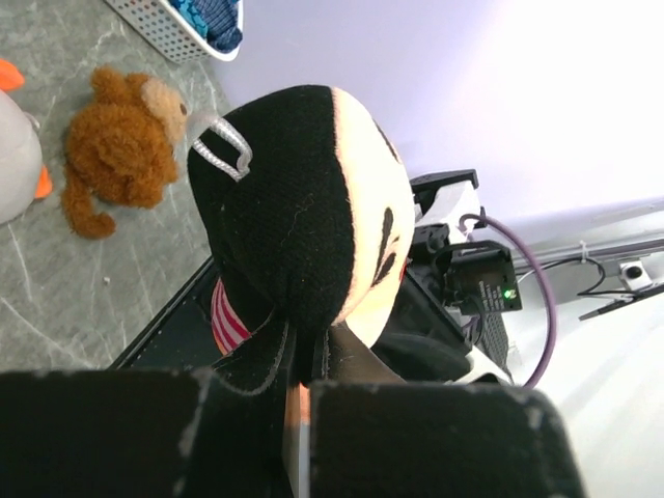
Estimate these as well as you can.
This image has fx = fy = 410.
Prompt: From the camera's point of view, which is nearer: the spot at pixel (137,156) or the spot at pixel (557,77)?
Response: spot at pixel (137,156)

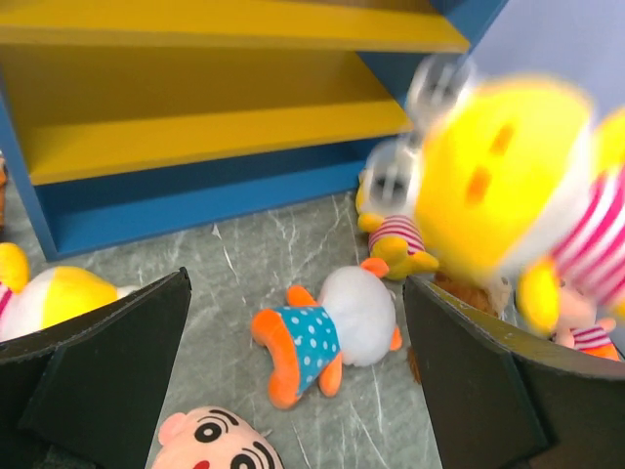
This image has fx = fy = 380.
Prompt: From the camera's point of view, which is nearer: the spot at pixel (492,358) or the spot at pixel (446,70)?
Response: spot at pixel (492,358)

